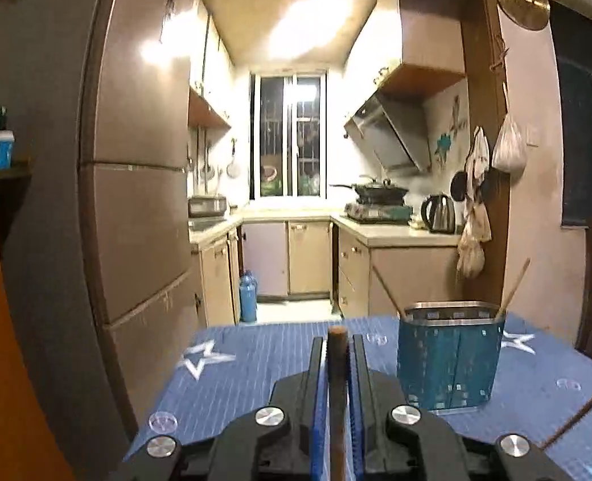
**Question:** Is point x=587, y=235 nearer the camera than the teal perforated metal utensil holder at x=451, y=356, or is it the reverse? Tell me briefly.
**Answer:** The nearer one is the teal perforated metal utensil holder at x=451, y=356.

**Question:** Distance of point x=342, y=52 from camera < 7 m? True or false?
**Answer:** True.

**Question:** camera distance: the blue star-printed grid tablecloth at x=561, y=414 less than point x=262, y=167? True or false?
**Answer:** True.

